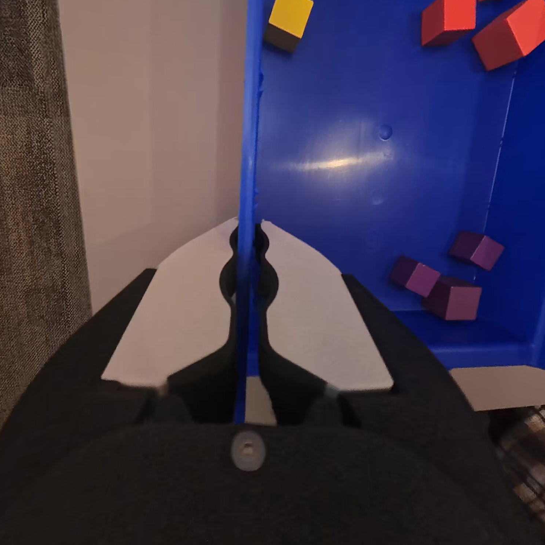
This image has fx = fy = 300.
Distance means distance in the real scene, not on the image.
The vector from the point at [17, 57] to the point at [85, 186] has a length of 934 mm.
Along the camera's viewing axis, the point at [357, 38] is 178 mm out.
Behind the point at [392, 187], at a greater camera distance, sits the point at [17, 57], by 492 mm.
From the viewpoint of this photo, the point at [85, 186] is 178 mm away.
